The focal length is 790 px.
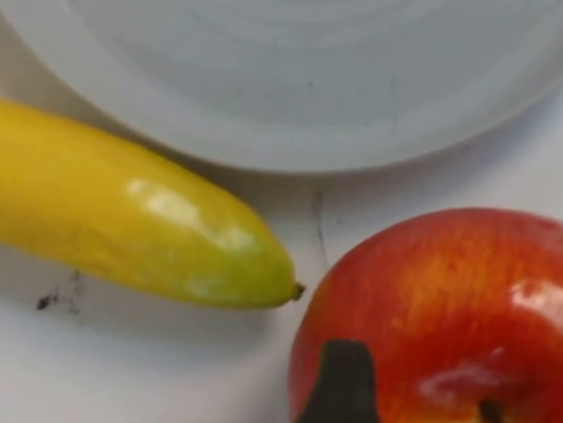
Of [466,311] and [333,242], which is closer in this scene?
[466,311]

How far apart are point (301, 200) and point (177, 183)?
3.8 centimetres

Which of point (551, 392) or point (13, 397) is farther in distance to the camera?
point (13, 397)

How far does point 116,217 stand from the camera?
189 millimetres

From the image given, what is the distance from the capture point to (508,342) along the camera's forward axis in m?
0.14

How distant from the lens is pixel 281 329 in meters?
0.22

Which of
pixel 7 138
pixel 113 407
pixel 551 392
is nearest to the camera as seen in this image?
pixel 551 392

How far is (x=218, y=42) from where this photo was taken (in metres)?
0.22

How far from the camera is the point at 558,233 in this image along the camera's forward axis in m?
0.15

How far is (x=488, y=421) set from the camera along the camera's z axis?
0.467 feet

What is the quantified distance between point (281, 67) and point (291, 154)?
2.6 cm

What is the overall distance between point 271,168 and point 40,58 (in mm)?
70

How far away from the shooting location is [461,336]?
5.54 inches

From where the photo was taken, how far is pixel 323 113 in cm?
21.2

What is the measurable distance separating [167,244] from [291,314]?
45 millimetres

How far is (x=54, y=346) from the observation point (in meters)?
0.23

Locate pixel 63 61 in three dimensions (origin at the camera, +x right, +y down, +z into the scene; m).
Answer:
(-0.059, -0.041, 0.218)

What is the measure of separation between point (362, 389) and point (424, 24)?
140 millimetres

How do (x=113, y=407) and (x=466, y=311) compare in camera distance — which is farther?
(x=113, y=407)

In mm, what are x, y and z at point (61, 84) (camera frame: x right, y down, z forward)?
(-63, -36, 230)

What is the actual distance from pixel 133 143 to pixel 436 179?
8.0cm

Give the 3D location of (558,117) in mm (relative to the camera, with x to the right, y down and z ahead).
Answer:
(72, -24, 207)

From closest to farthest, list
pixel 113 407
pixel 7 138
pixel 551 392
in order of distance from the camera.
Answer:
1. pixel 551 392
2. pixel 7 138
3. pixel 113 407
